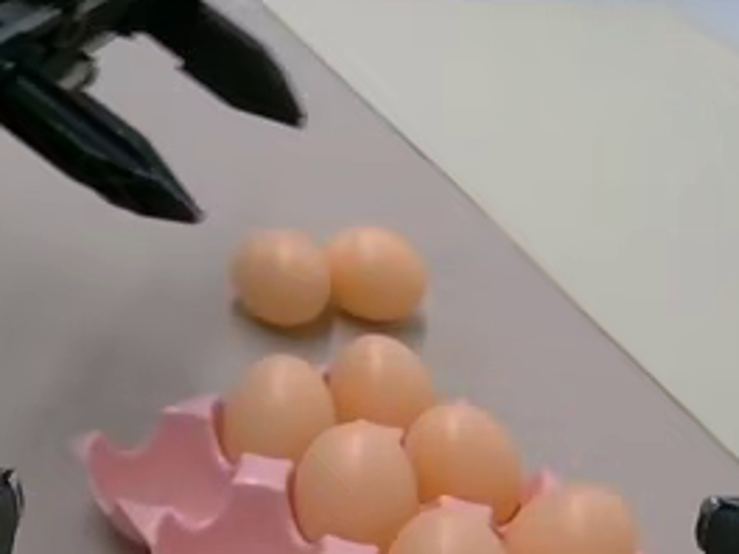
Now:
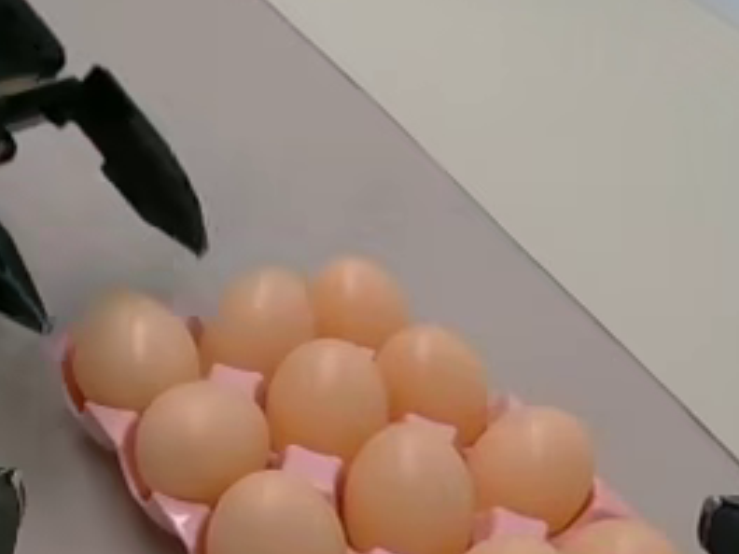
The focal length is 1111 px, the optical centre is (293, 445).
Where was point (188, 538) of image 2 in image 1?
out of view
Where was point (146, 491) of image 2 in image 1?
out of view
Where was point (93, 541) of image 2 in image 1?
out of view
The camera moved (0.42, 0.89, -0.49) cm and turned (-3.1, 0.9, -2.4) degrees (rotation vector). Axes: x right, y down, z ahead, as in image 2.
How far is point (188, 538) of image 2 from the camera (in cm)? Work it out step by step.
Same point in image 1: out of view, so can't triangulate
Depth by eye ≈ 30.8 cm
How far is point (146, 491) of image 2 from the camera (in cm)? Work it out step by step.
Same point in image 1: out of view, so can't triangulate
Depth by eye ≈ 33.1 cm
